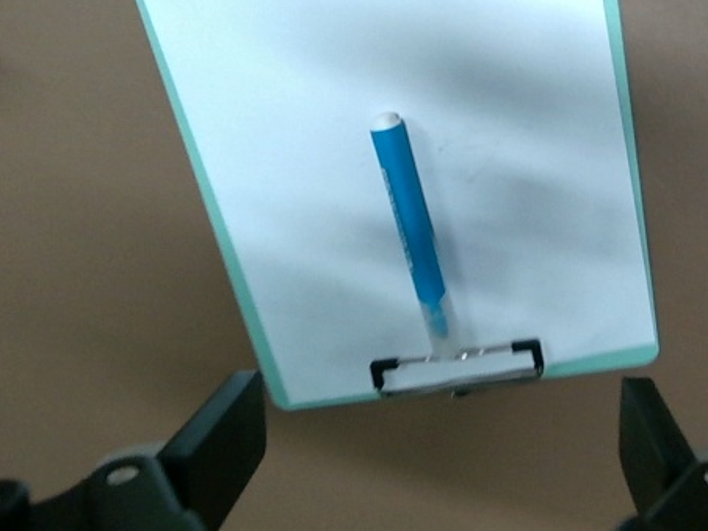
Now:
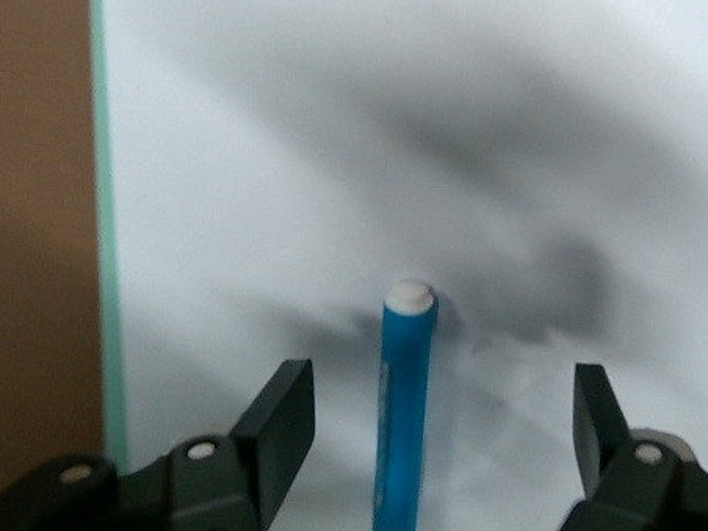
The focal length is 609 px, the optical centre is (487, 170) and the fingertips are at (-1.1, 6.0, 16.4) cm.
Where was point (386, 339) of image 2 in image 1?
[379, 154]
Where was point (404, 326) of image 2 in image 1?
[387, 138]
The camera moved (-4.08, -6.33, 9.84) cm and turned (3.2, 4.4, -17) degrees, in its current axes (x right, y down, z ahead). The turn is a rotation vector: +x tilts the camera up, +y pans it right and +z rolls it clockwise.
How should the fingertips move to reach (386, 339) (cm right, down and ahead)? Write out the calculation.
In image 1: (379, 154)
Lens distortion: small
With the camera's turn undone = (379, 154) rotated by (-3.2, -4.4, 17) degrees = (335, 149)
Parallax in y = 149 − 339 = -190 px
Pixels from centre = 149 − 170 = -21 px
Depth = (focal length × move down − pixels from centre × move ahead) / parallax = (609 × (-6.33) − (-21) × 9.84) / (-190) = (-3854.97 − (-206.64)) / (-190) = -3648.33 / (-190) = 19.2 cm
Right of the camera = (x − centre x) × depth / focal length = (386 − 487) × 19.2 / 609 = -3.2 cm
Down from the camera = (y − centre y) × depth / focal length = (339 − 170) × 19.2 / 609 = 5.3 cm
Offset = (right, down, depth) − fingertips = (-3.2, 5.3, 19.2) − (-1.1, 6.0, 16.4) = (-2.1, -0.7, 2.8) cm
Between the fingers? no
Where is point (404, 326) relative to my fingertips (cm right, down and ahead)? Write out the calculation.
In image 1: (387, 138)
Lens distortion: small
With the camera's turn undone = (387, 138) rotated by (-3.2, -4.4, 17) degrees = (348, 136)
Parallax in y = 136 − 326 = -190 px
Pixels from centre = 136 − 170 = -34 px
Depth = (focal length × move down − pixels from centre × move ahead) / parallax = (609 × (-6.33) − (-34) × 9.84) / (-190) = (-3854.97 − (-334.56)) / (-190) = -3520.41 / (-190) = 18.5 cm
Right of the camera = (x − centre x) × depth / focal length = (404 − 487) × 18.5 / 609 = -2.5 cm
Down from the camera = (y − centre y) × depth / focal length = (326 − 170) × 18.5 / 609 = 4.7 cm
Offset = (right, down, depth) − fingertips = (-2.5, 4.7, 18.5) − (-1.1, 6.0, 16.4) = (-1.4, -1.3, 2.1) cm
Between the fingers? no
